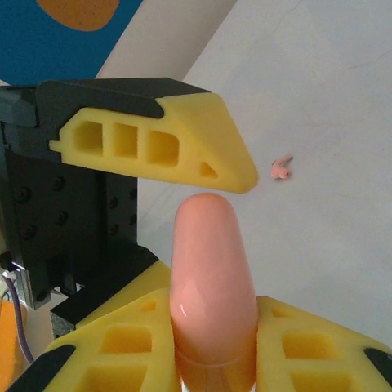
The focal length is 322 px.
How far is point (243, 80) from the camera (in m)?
0.492
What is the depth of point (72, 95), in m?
0.097
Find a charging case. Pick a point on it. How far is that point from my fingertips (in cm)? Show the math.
Where the fingertips would meet: at (219, 310), depth ≈ 9.4 cm
Charging case: at (206, 261), depth ≈ 7.5 cm
Ahead = object depth − fingertip depth = 7.5 − 9.4 = -1.9 cm
Right of the fingertips ≈ -0.3 cm
Down from the fingertips ≈ -1.8 cm
Distance = √(ahead² + right² + down²) = √((-1.9)² + (-0.3)² + (-1.8)²) = 2.6 cm
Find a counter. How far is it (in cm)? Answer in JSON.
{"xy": [380, 122], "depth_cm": 30.1}
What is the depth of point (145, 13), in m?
0.623
